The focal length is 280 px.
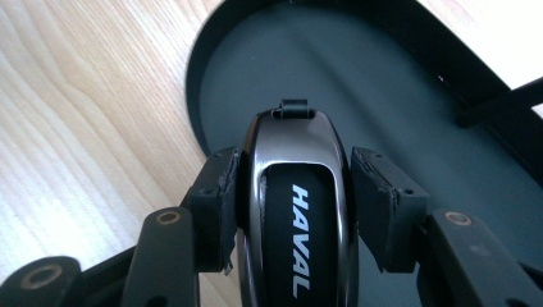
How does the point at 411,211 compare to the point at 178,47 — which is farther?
the point at 178,47

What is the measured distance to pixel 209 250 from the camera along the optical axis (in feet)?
0.236

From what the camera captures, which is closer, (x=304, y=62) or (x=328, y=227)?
(x=328, y=227)

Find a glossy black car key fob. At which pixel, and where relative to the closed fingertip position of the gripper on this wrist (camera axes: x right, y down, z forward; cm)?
[295,192], offset (-0.2, 0.5, -2.9)

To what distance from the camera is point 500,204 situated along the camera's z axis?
0.556ft

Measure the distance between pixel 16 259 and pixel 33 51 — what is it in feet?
0.437

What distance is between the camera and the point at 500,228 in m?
0.167

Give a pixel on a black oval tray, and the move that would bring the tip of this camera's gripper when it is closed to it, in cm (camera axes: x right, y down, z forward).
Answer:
(411, 122), offset (8.2, -2.7, 6.6)

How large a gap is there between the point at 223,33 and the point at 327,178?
142 mm

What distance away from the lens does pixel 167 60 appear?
186 mm

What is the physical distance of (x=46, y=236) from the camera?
16.5 cm

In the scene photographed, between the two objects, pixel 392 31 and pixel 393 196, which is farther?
pixel 392 31

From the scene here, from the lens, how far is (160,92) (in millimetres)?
182

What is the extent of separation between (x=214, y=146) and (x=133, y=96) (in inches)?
2.51

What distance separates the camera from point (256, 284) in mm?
80

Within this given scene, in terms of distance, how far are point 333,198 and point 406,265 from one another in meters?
0.025

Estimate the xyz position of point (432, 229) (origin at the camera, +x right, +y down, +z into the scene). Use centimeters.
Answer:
(3.7, 1.8, 6.4)

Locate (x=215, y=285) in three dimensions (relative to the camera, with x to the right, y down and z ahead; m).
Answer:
(-0.032, 0.077, 0.161)

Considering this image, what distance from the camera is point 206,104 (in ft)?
0.589
